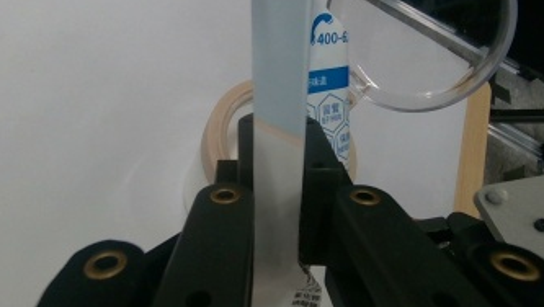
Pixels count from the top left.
> From the surface at [383, 302], how far is the surface at [523, 162]? Answer in inches. Tell me briefly.
Around 62.6 inches.
> distance camera the surface at [146, 226]
Answer in inches. Tell me briefly.
Somewhere near 9.0 inches.
> For the surface at [505, 224] and the surface at [500, 147], which is farther from the camera? Answer in a sentence.
The surface at [500, 147] is further.
